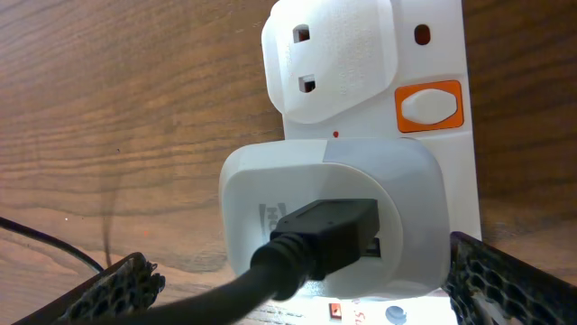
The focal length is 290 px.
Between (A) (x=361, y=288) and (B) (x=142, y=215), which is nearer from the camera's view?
(A) (x=361, y=288)

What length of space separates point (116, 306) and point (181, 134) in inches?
4.14

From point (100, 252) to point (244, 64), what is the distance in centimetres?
17.5

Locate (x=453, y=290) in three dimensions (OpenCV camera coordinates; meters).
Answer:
(0.045, 0.034, 0.077)

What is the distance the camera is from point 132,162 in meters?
0.189

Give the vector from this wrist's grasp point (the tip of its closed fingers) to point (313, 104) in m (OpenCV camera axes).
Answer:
(0.010, -0.055, 0.011)

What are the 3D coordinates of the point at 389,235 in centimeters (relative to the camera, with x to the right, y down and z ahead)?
(2.5, 1.8, 7.1)

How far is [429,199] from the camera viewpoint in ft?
0.230

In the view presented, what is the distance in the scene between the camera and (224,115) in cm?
15.7

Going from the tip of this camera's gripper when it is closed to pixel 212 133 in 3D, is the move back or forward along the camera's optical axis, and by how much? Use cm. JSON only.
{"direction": "forward", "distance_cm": 6.7}

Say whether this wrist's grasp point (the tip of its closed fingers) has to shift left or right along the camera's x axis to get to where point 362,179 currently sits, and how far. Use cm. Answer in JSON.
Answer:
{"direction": "right", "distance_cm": 1.9}

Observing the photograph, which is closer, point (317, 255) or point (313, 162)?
point (317, 255)

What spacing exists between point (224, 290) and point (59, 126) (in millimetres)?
247

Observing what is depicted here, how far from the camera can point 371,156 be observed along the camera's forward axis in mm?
75

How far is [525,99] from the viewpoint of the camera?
10.4cm

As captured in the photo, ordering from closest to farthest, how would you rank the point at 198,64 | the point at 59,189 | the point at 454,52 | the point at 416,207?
the point at 416,207 < the point at 454,52 < the point at 198,64 < the point at 59,189

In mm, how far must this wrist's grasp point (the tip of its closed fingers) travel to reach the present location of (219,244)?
83

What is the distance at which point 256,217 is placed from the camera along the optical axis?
86 millimetres

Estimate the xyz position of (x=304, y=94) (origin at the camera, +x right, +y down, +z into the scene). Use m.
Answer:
(0.007, -0.024, 0.107)

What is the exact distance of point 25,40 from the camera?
0.732 ft

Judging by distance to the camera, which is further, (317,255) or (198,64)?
(198,64)

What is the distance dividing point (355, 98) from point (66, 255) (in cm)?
25.7

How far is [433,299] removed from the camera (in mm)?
99

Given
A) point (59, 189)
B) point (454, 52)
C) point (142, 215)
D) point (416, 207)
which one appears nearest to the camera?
point (416, 207)

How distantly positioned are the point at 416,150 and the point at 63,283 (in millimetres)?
288

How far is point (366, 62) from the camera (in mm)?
97
